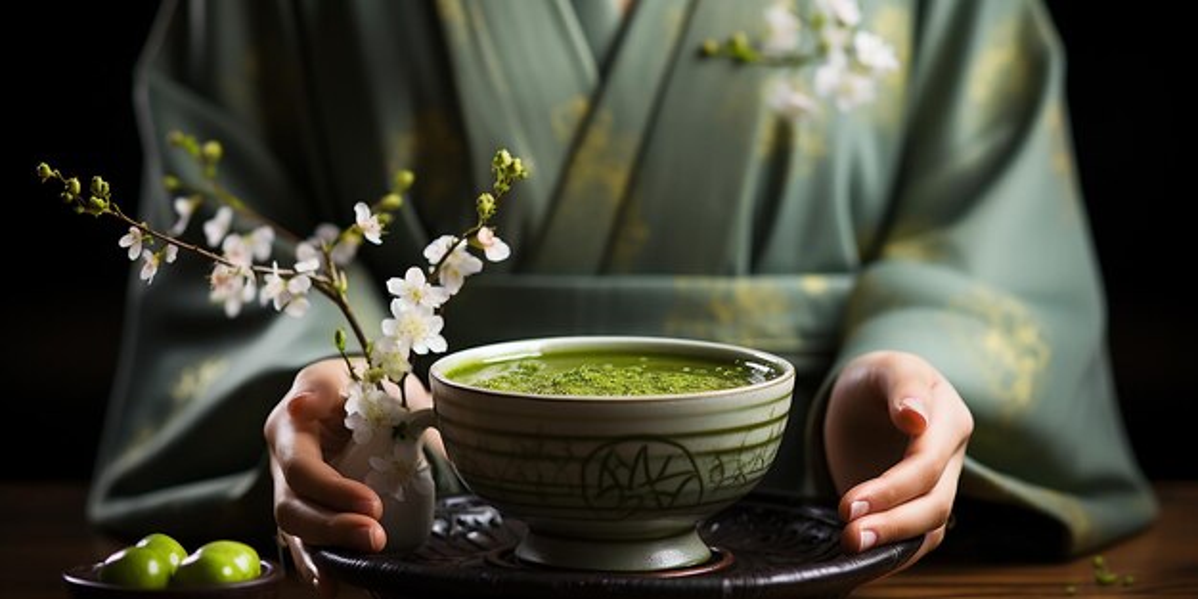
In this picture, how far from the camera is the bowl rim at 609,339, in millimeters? 1083 mm
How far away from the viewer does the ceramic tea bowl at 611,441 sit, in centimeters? 98.5 cm
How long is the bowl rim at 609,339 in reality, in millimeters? 136 mm
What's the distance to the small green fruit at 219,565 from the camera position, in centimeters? 101.5 cm
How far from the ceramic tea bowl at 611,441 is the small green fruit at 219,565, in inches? 5.9 in
